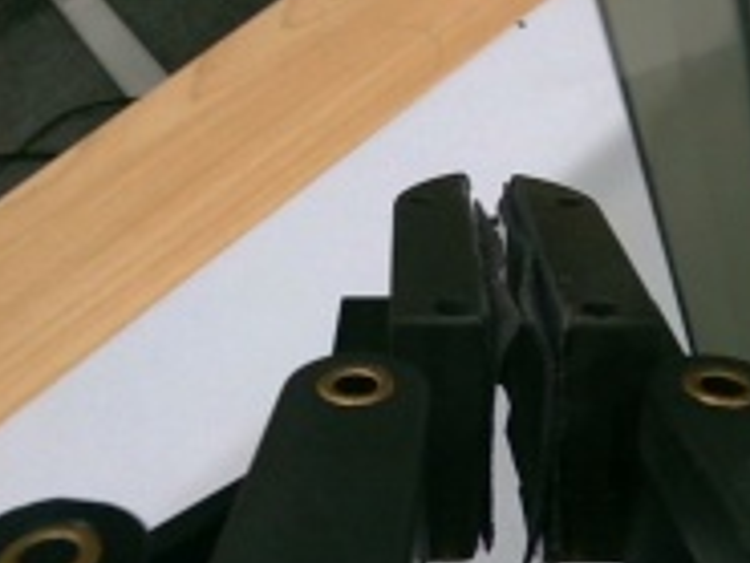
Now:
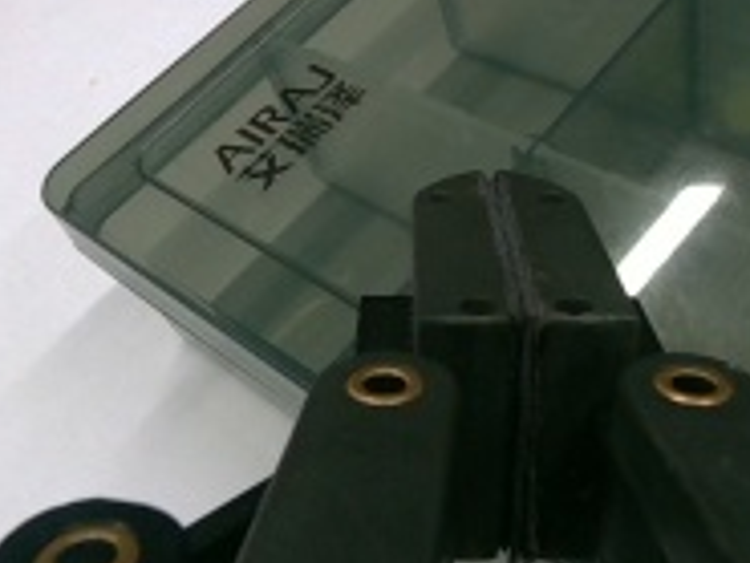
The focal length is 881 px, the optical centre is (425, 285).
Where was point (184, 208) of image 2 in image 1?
out of view
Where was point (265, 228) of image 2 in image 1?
out of view
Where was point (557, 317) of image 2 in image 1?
on the gripper
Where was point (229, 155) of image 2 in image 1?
out of view
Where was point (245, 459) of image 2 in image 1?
out of view
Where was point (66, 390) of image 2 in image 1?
out of view
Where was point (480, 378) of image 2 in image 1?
on the gripper
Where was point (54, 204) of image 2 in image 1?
out of view
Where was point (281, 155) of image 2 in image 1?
out of view
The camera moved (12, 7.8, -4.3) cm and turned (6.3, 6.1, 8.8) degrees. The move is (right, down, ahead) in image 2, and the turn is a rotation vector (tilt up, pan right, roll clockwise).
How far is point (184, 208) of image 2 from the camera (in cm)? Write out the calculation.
In image 1: out of view, so can't triangulate
Depth by eye ≈ 13.8 cm
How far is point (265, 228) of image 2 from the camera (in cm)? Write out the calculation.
In image 1: out of view, so can't triangulate
Depth by eye ≈ 13.1 cm
